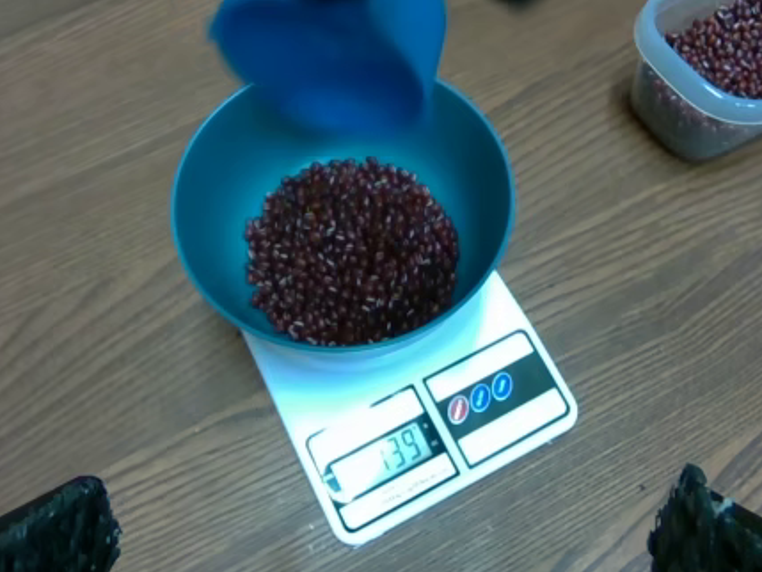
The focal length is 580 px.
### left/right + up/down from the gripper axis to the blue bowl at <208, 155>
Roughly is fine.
10 cm left; 1 cm up

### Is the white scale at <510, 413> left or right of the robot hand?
right

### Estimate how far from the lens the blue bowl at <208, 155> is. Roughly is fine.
around 30 cm

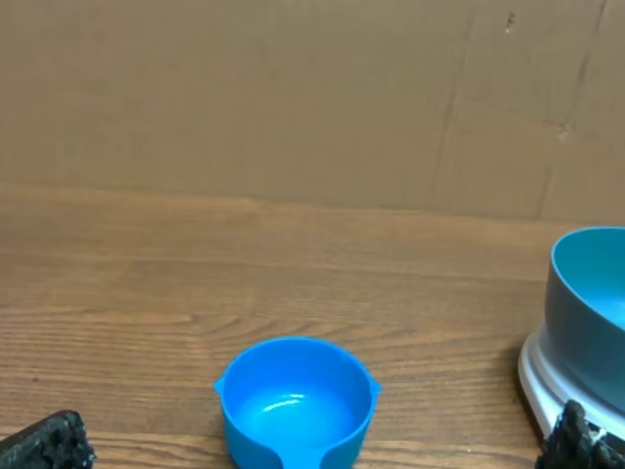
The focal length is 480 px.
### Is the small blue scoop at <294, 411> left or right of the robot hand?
left

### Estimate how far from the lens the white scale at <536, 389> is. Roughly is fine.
around 32 cm

